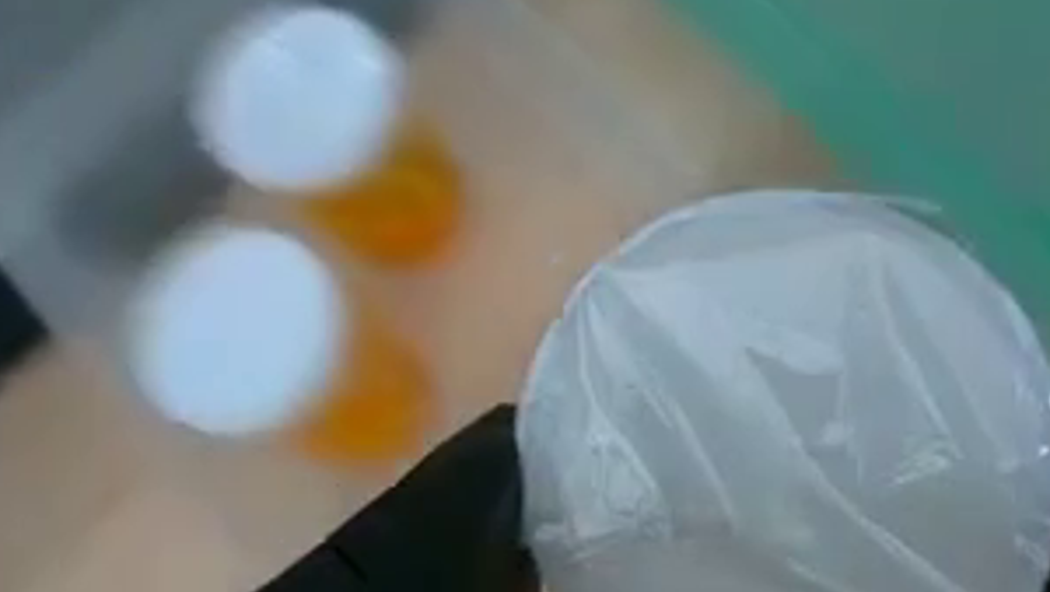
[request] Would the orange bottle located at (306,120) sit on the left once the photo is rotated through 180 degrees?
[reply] no
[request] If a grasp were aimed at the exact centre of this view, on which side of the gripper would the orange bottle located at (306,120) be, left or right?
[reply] left
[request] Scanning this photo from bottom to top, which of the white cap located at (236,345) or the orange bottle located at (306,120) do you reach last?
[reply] the orange bottle
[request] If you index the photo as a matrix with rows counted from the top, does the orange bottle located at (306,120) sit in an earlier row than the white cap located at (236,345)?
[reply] yes
